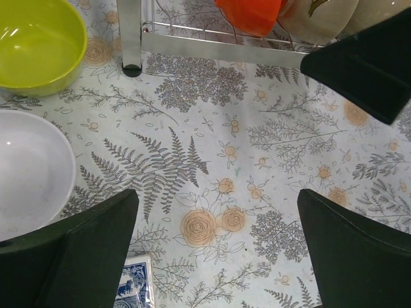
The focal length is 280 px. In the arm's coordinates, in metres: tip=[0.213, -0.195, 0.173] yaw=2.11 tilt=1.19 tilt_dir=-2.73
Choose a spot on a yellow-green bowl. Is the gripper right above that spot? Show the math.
Yellow-green bowl: pixel (17, 37)
Going straight down, the gripper lands at: (176, 216)
Error right in the picture: about -0.179 m
Error up in the picture: about 0.177 m
Picture right, in the arm's axes = (cos(yaw), sin(yaw)) = (cos(2.11), sin(2.11)) = (-0.513, 0.858)
Picture up, in the arm's axes = (-sin(yaw), cos(yaw)) = (-0.858, -0.513)
Move = error right * picture right + error up * picture up = -0.179 * (-0.513, 0.858) + 0.177 * (-0.858, -0.513) = (-0.060, -0.244) m
New position = tip + move = (0.213, -0.195) + (-0.060, -0.244) = (0.153, -0.439) m
Distance to move = sqrt((-0.060)^2 + (-0.244)^2) = 0.251 m
Lined up (within 0.02 m)? 0.251 >= 0.02, so no
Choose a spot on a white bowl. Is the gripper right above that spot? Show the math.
White bowl: pixel (8, 173)
Going straight down, the gripper lands at: (176, 216)
Error right in the picture: about -0.160 m
Error up in the picture: about 0.033 m
Picture right, in the arm's axes = (cos(yaw), sin(yaw)) = (cos(2.11), sin(2.11)) = (-0.513, 0.858)
Picture up, in the arm's axes = (-sin(yaw), cos(yaw)) = (-0.858, -0.513)
Move = error right * picture right + error up * picture up = -0.160 * (-0.513, 0.858) + 0.033 * (-0.858, -0.513) = (0.054, -0.154) m
New position = tip + move = (0.213, -0.195) + (0.054, -0.154) = (0.267, -0.349) m
Distance to move = sqrt(0.054^2 + (-0.154)^2) = 0.163 m
Lined up (within 0.02 m)? 0.163 >= 0.02, so no
